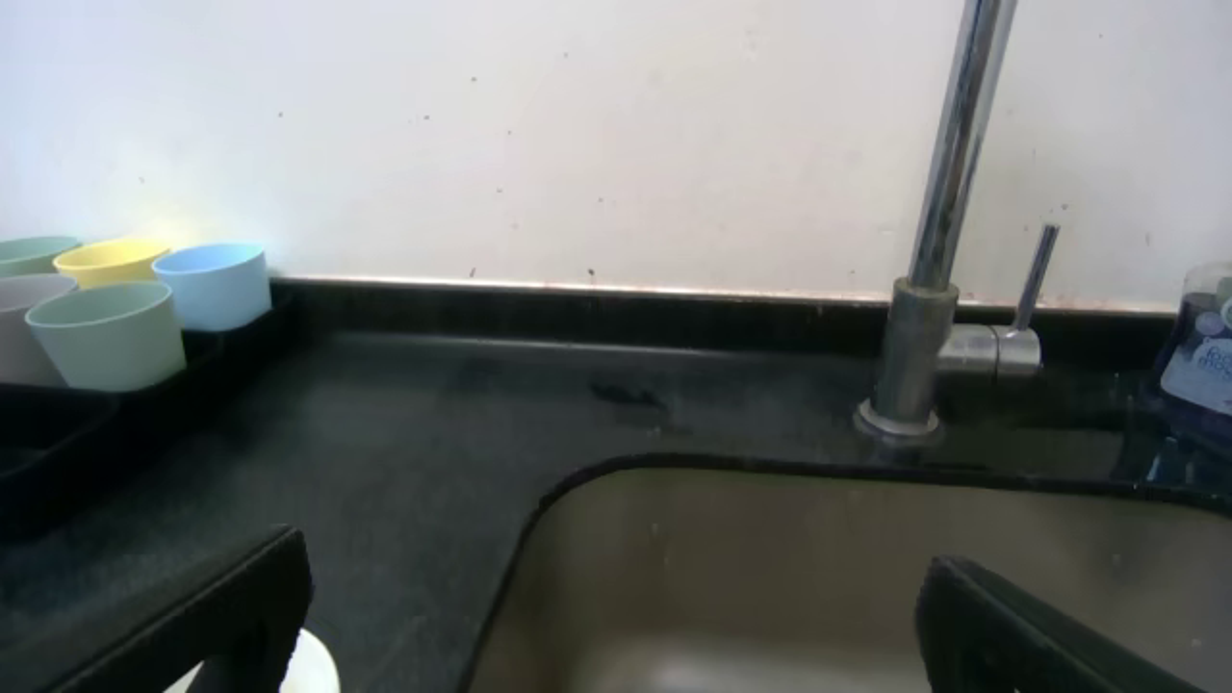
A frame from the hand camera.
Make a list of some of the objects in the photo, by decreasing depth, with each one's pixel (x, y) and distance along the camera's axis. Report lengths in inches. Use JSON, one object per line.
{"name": "yellow cup", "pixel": [106, 262], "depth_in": 19.9}
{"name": "blue cup", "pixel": [214, 287], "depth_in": 18.2}
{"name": "sink basin", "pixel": [674, 580], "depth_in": 16.7}
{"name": "clear soap bottle", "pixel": [1194, 368], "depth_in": 15.6}
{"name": "gray cup", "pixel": [118, 335], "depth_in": 15.1}
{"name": "metal faucet", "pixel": [923, 339], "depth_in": 14.8}
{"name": "black tray", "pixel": [62, 451], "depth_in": 13.2}

